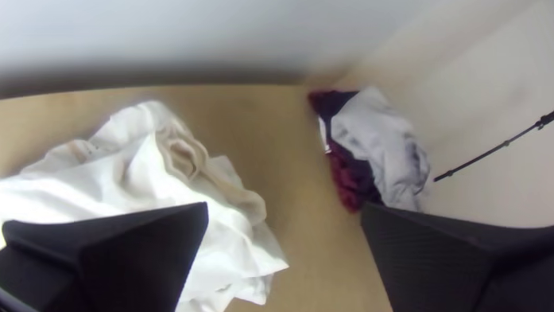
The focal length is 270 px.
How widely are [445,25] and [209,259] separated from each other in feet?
3.834

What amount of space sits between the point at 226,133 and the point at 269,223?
15.3cm

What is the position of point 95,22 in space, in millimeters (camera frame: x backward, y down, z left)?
(-316, -199, 281)

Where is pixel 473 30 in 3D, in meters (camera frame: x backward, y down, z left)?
(-1.062, -0.647, -1.038)

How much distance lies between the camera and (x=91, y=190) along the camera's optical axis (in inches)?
8.27

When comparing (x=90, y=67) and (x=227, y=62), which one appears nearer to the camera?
(x=90, y=67)

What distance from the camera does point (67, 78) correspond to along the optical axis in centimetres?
37.9

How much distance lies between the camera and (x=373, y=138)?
0.489m

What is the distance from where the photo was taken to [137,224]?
0.206 ft

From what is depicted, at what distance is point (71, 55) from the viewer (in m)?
0.343

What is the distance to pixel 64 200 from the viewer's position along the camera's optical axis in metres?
0.207

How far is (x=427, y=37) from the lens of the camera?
940mm

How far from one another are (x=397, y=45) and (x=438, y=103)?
871 mm

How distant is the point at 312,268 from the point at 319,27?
1.761 ft

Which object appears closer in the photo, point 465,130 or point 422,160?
point 422,160

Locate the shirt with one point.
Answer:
[137, 176]

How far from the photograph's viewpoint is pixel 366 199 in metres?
0.518

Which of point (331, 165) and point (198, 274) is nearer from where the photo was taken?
point (198, 274)
